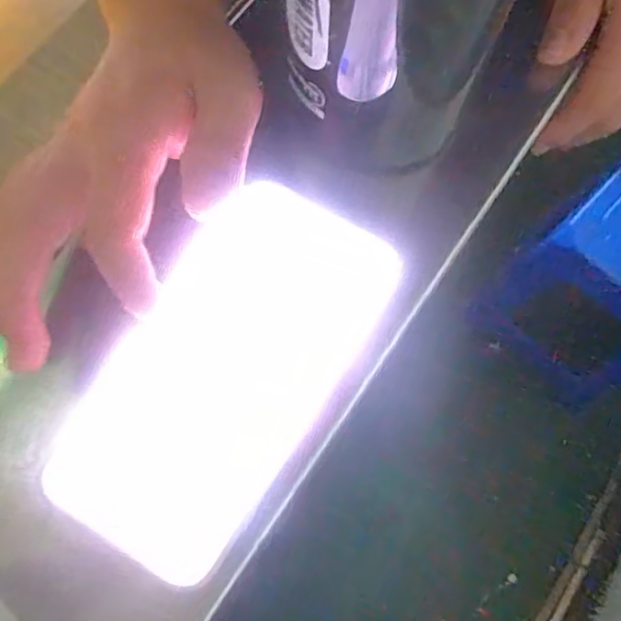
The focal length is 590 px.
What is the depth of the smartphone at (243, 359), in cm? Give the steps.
Edges: (335, 212), (107, 543)
Actual span parallel to the image plane ≈ 17.3 cm
Span in pixels = √((335 − 107)² + (543 − 212)²) = 402 px
Depth = focal length × actual span / span in pixels = 590 × 17.3 / 402 = 25.4 cm
